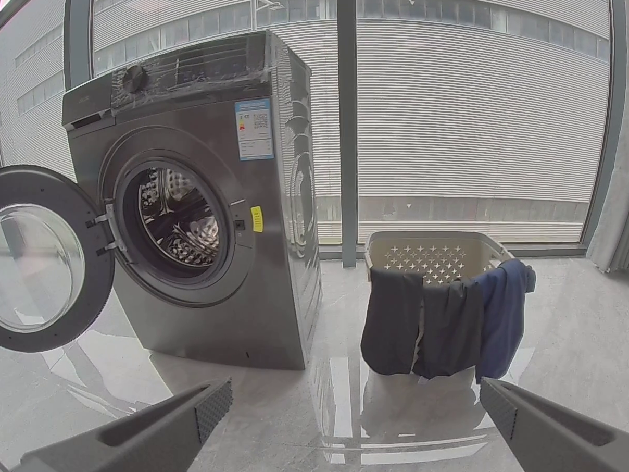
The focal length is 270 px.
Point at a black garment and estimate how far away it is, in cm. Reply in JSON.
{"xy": [395, 294], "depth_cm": 57.1}
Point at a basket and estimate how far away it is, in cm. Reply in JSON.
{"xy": [443, 258], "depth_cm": 82.6}
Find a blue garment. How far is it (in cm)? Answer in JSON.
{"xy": [506, 285], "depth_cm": 55.1}
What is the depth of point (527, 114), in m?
1.12
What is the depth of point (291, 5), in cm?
92.4
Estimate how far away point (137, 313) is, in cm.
69.1
